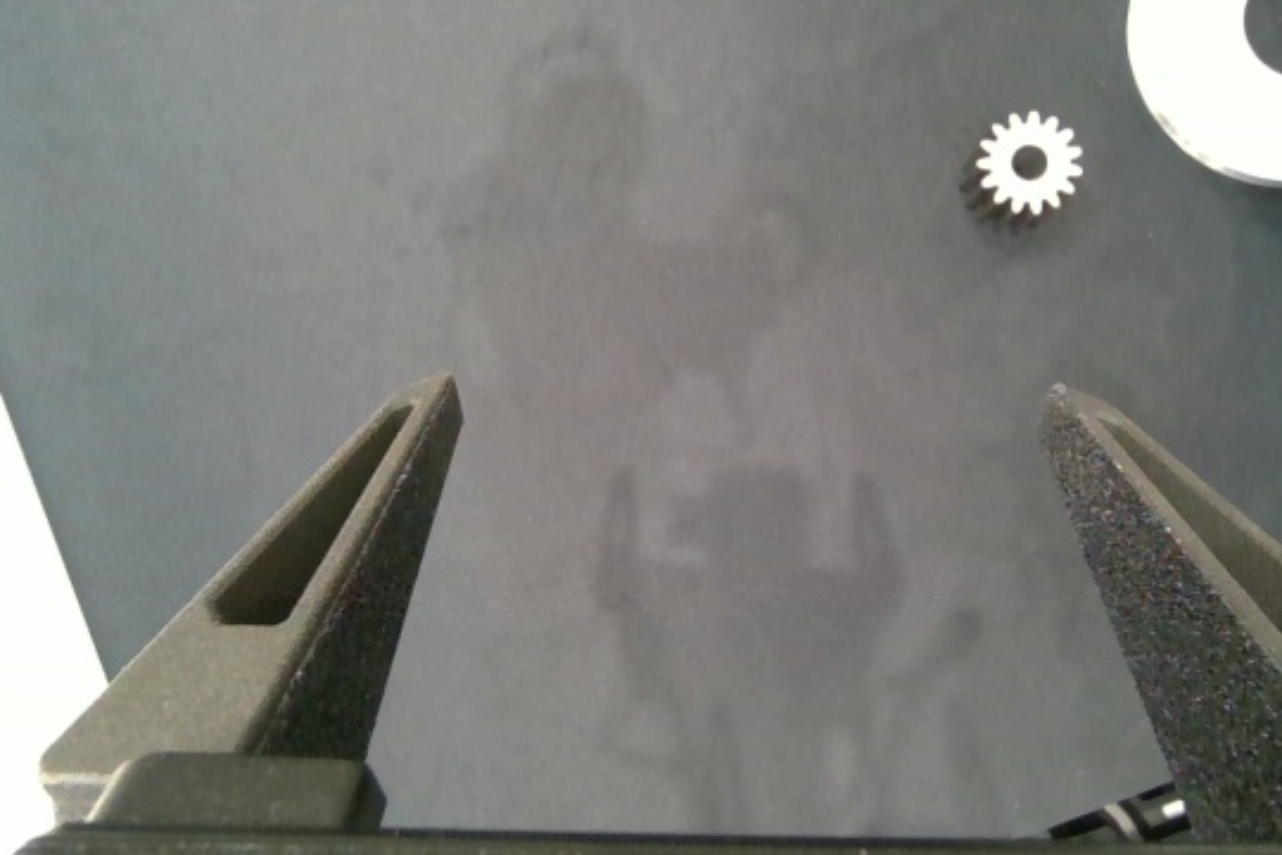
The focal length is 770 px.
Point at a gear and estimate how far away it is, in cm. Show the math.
Location: (1026, 165)
Edge pixels: (1011, 217), (1043, 122)
Apparent size = √((1043 − 1011)² + (217 − 122)²) = 100 px
Physical size ≈ 4.2 cm
Distance from the camera = focal length × physical size ÷ apparent size = 770 × 4.2 ÷ 100 = 32.3 cm
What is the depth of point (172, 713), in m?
0.067
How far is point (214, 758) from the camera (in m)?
0.061
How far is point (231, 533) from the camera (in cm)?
35.4
